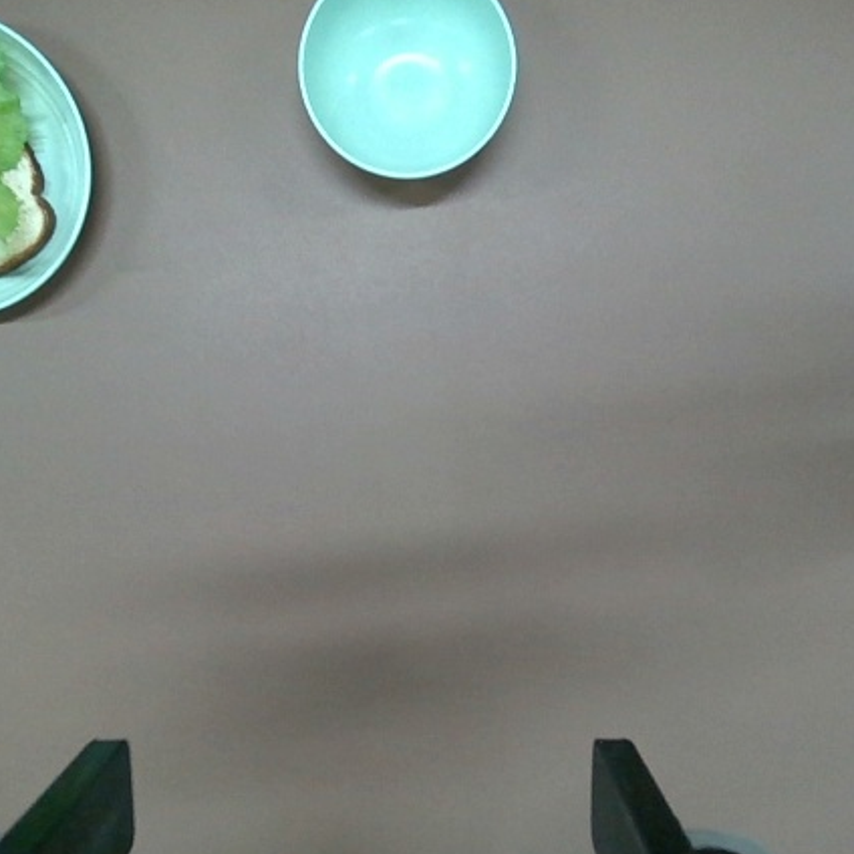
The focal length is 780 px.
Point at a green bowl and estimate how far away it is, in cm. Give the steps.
Position in the image: (409, 61)
Endpoints: (299, 74), (514, 74)
Size in the image = 514 - 299 = 215 px
Actual size ≈ 13.7 cm
Depth = focal length * actual size / size in the image = 780 * 13.7 / 215 = 49.7 cm
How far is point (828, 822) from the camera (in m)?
0.60
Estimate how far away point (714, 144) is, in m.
0.54
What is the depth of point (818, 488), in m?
0.57
